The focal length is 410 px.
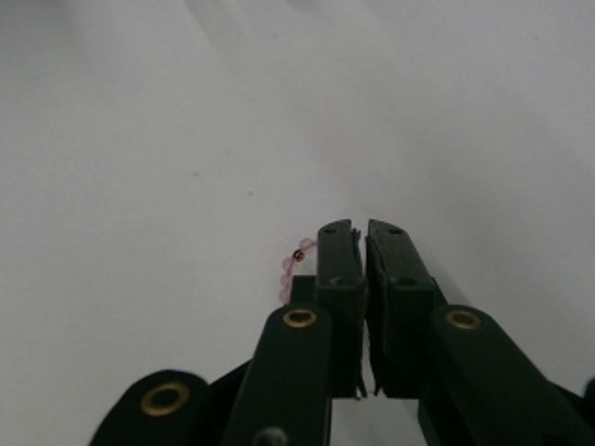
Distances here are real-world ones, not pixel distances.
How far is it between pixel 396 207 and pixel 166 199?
8.1cm

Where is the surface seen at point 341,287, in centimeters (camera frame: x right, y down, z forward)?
(0.8, 1.2, 7.3)

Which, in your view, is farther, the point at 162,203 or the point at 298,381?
the point at 162,203

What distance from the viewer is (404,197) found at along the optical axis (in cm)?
13.4

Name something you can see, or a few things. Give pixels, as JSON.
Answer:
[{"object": "small pink bead string", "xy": [292, 262]}]

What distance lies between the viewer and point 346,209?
0.136 metres

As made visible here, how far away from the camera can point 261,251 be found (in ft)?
0.440

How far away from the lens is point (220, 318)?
12.8cm

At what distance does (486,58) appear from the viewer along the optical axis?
0.151 meters

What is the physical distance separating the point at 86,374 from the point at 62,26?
0.159 m

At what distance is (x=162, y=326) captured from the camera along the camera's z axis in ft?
0.424

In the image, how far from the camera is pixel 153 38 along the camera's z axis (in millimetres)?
181

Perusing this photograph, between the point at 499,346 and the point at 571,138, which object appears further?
the point at 571,138

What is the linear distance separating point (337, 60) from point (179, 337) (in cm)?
11.9

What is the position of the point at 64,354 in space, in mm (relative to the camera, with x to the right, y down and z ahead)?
(-73, 41, 130)

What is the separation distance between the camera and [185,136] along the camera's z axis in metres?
0.157

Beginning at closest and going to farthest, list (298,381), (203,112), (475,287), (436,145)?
(298,381) → (475,287) → (436,145) → (203,112)

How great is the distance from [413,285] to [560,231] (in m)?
0.081
